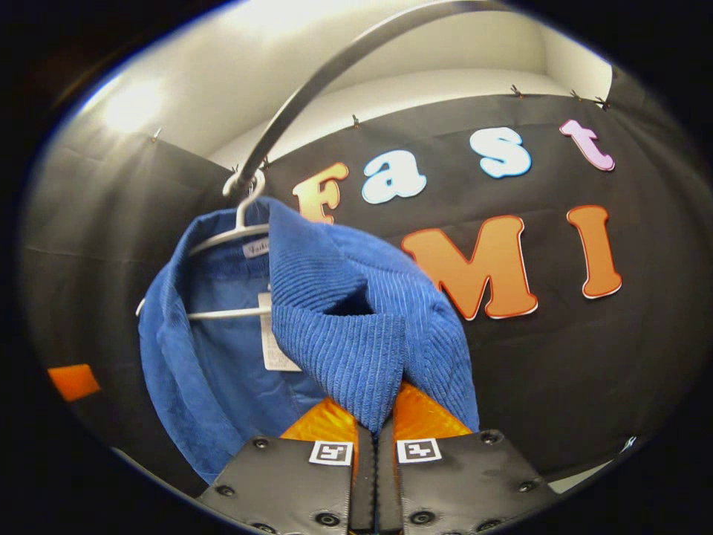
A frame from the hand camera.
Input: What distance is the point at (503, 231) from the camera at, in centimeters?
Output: 55.2
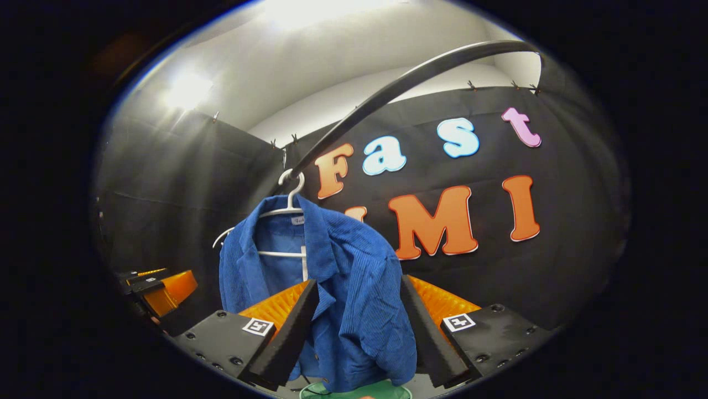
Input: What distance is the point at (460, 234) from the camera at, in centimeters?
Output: 59.4
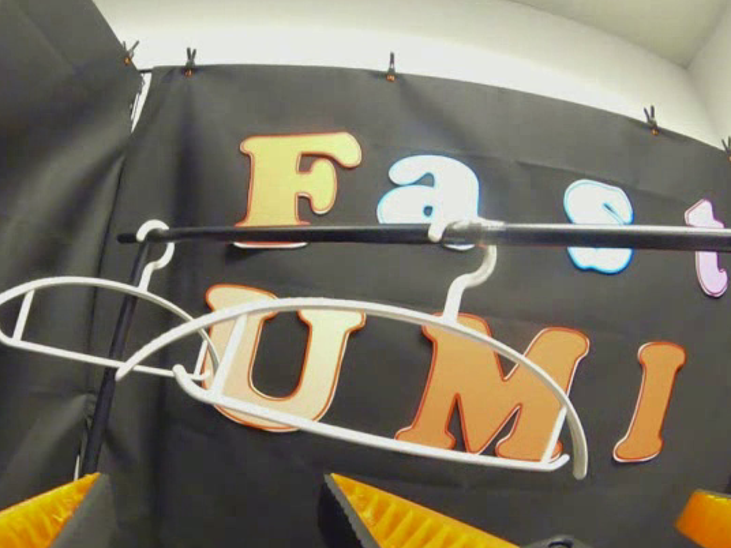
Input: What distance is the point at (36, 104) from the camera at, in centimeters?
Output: 59.1
